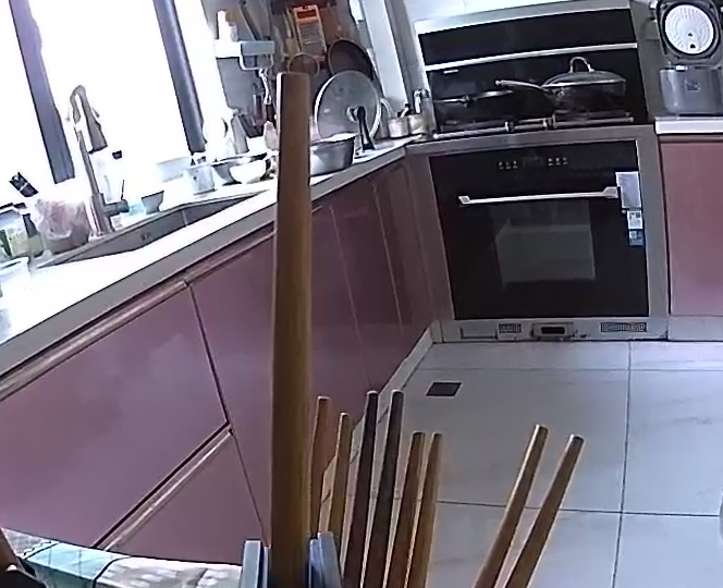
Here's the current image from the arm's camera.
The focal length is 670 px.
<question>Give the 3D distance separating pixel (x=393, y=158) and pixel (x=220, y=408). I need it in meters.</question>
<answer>1.262 meters</answer>
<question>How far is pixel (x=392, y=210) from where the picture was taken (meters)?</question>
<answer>2.282 meters</answer>
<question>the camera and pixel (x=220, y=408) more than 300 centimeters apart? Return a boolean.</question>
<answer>false</answer>
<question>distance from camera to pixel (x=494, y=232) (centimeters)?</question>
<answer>240.3 centimeters</answer>
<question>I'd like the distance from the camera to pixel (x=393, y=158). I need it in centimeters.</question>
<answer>226.9 centimeters</answer>
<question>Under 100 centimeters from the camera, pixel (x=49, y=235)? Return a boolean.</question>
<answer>false</answer>
